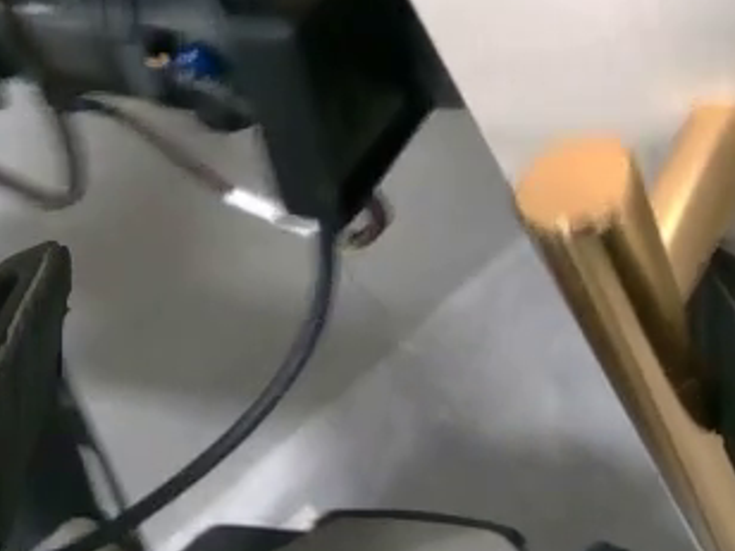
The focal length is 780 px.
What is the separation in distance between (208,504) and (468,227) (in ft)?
1.481

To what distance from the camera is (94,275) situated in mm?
673

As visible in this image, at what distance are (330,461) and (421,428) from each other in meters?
0.116

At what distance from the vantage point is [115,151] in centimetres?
61.4

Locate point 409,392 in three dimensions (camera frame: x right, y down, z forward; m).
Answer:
(0.047, 0.133, 0.892)

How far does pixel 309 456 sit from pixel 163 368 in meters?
0.227

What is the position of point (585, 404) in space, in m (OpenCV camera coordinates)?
(0.215, 0.128, 0.790)

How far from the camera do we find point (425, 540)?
21.97 inches

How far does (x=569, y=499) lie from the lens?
29.73 inches

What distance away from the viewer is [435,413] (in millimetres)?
863

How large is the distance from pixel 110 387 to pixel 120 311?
0.314 ft

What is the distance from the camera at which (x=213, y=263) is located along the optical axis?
72.3 centimetres

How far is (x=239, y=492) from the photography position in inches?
37.27

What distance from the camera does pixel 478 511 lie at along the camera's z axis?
79.2cm

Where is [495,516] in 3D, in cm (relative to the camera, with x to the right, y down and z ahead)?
(12.6, 23.9, 78.2)

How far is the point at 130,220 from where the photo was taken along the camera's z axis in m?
0.658
